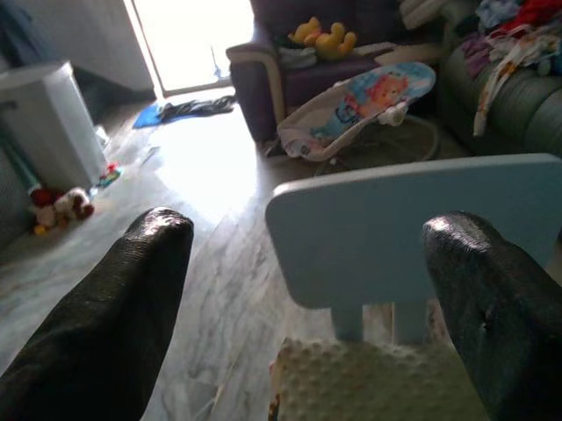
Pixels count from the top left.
Need depth of pixel (534, 132) from the camera. In cm, please. A rough figure will do. Don't use digits.
=> one hundred four centimetres
Find the real distance, not the image one, between pixel (482, 17) and pixel (306, 303). In cm, please. A rough figure will do. Don't use digits.
=> one hundred forty centimetres
Distance of pixel (306, 303) from the lens, in cm? A rough figure will do. Don't use digits.
=> fifty centimetres
Identify the one closer to the camera: pixel (434, 350) or pixel (473, 263).
=> pixel (473, 263)
Find the depth of pixel (226, 303). In cm, please. A rough figure will do. Don't use digits.
=> one hundred ten centimetres
How far is pixel (276, 231) from where the picture was taken, in cm? A rough figure will do. Don't use digits.
=> forty-four centimetres
